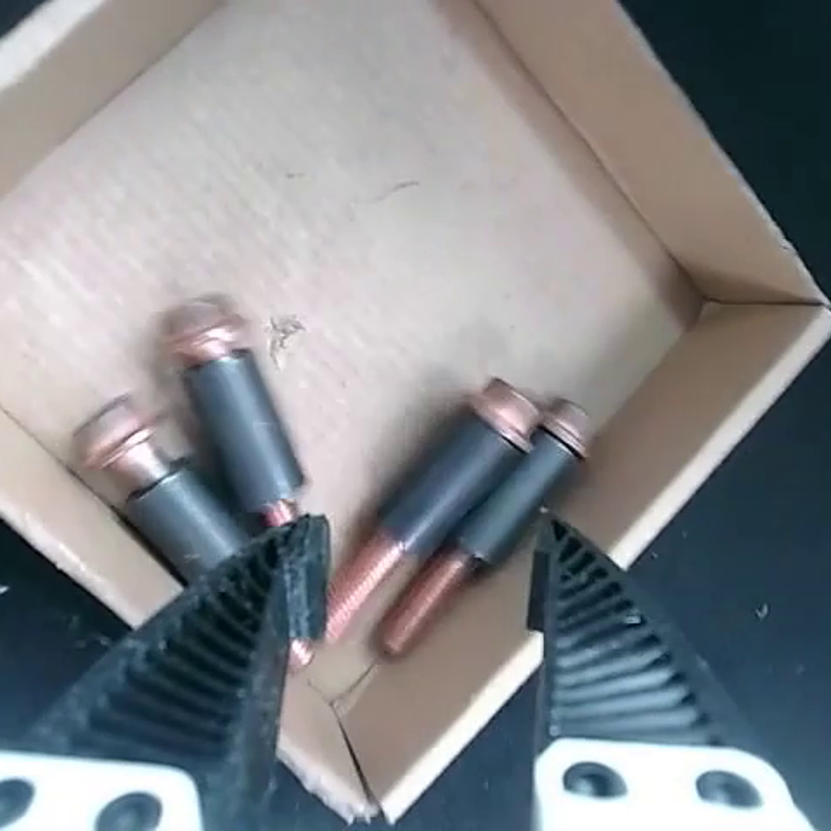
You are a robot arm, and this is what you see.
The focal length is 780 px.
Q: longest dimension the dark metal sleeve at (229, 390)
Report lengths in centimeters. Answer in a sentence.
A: In real life, the dark metal sleeve at (229, 390) is about 3 cm long.
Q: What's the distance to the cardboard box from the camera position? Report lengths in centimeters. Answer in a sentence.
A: Looking through the camera, the cardboard box is about 20 cm away.
